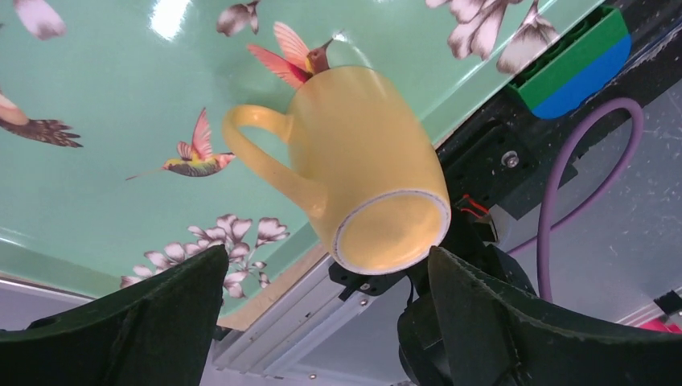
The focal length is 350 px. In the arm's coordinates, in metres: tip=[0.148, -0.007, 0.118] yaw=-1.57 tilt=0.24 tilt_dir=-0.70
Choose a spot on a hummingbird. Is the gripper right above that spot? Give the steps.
Hummingbird: at (304, 62)
Where the gripper would land: (325, 240)
Gap right in the image ≈ 0.000 m
Gap up in the image ≈ 0.049 m
Image right, in the arm's axes = (cos(yaw), sin(yaw)) = (cos(-1.57), sin(-1.57)) = (0.001, -1.000)
Image up, in the arm's axes = (-sin(yaw), cos(yaw)) = (1.000, 0.001)
Move = gap right · image right + gap up · image up = 0.000 · (0.001, -1.000) + 0.049 · (1.000, 0.001) = (0.049, 0.000) m
Goal = tip + move = (0.148, -0.007) + (0.049, 0.000) = (0.197, -0.007) m
Distance to move = √(0.049² + 0.000²) = 0.049 m
Lined up (within 0.02 m)? 0.049 ≥ 0.02, so no
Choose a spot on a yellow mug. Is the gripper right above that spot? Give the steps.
Yellow mug: at (363, 181)
Where the gripper would land: (325, 240)
Gap right in the image ≈ 0.017 m
Gap up in the image ≈ 0.027 m
Image right, in the arm's axes = (cos(yaw), sin(yaw)) = (cos(-1.57), sin(-1.57)) = (0.001, -1.000)
Image up, in the arm's axes = (-sin(yaw), cos(yaw)) = (1.000, 0.001)
Move = gap right · image right + gap up · image up = 0.017 · (0.001, -1.000) + 0.027 · (1.000, 0.001) = (0.027, -0.017) m
Goal = tip + move = (0.148, -0.007) + (0.027, -0.017) = (0.175, -0.024) m
Distance to move = √(0.027² + (-0.017)²) = 0.032 m
Lined up (within 0.02 m)? 0.032 ≥ 0.02, so no
